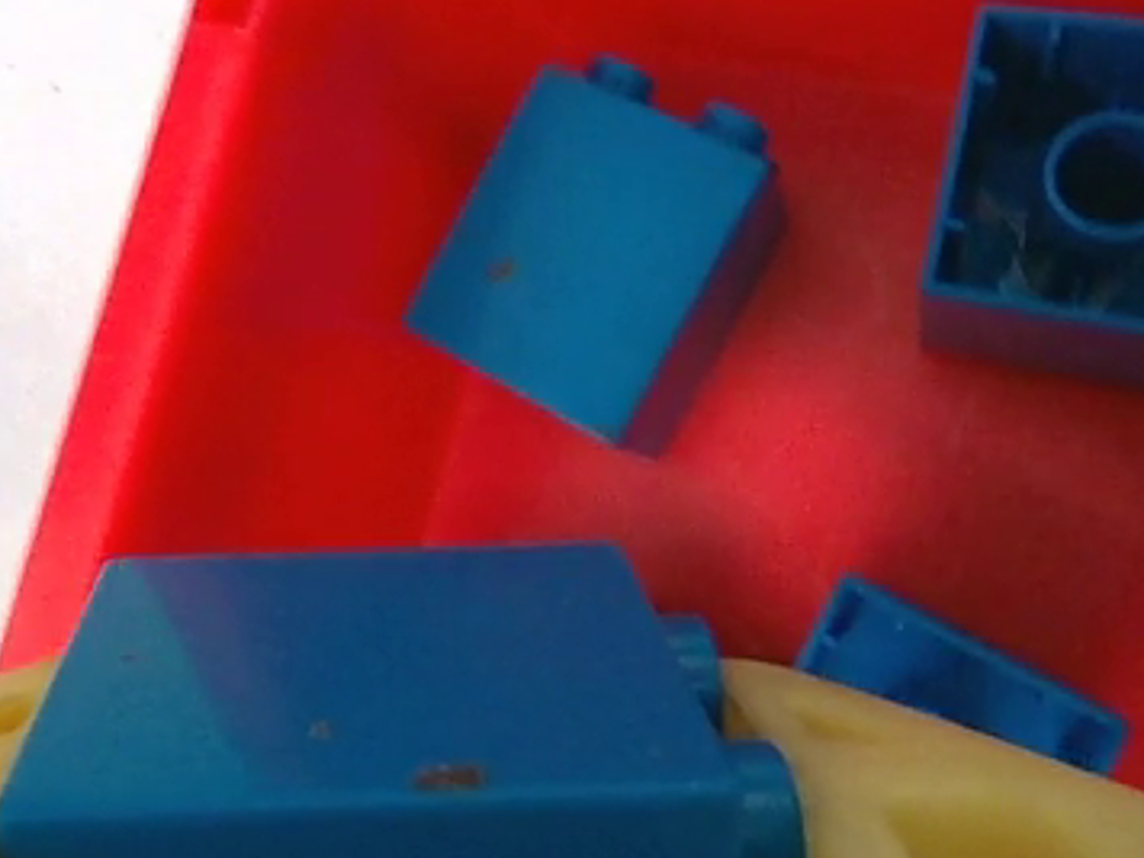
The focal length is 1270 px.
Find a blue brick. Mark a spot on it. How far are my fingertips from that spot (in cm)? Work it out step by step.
Where the fingertips would meet: at (413, 721), depth: about 9.4 cm
Blue brick: at (425, 792), depth: about 6.3 cm
Forward = object depth - fingertip depth = 6.3 - 9.4 = -3.1 cm
Right of the fingertips: about 0.0 cm
Down from the fingertips: about -0.7 cm
Distance = sqrt(forward^2 + right^2 + down^2) = sqrt((-3.1)^2 + 0.0^2 + (-0.7)^2) = 3.2 cm
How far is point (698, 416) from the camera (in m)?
0.17
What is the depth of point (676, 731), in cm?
6.8
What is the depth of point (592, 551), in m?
0.09
